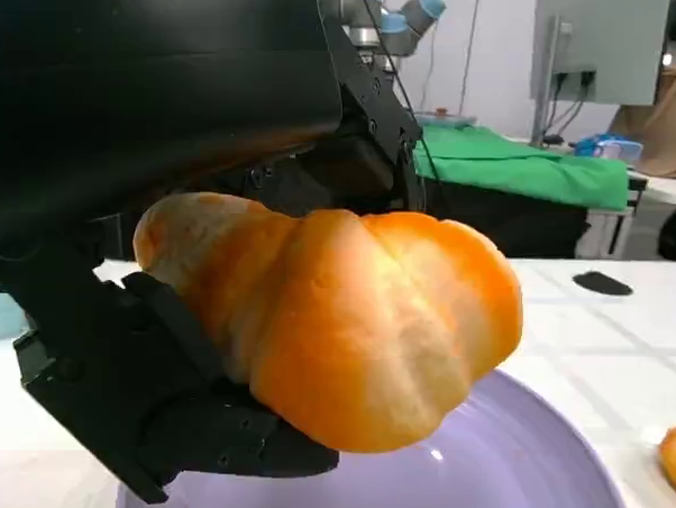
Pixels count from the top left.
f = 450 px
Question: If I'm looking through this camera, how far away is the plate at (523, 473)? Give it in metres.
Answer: 0.21

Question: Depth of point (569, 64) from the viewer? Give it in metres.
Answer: 1.17

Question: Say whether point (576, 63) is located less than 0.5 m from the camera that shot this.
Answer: no

